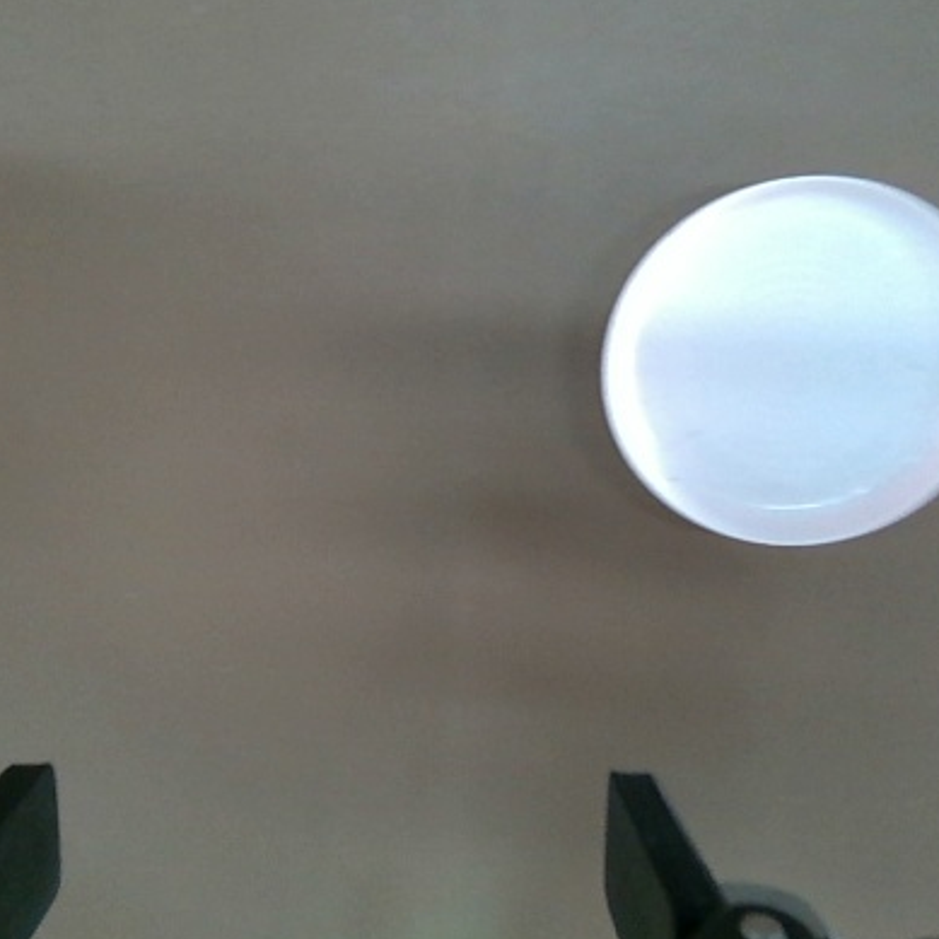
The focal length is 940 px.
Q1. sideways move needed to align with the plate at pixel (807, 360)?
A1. Right 21.8 centimeters

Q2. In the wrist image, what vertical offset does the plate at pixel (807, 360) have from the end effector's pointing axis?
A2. Up 7.0 centimeters

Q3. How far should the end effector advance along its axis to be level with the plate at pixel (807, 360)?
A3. 31.3 centimeters

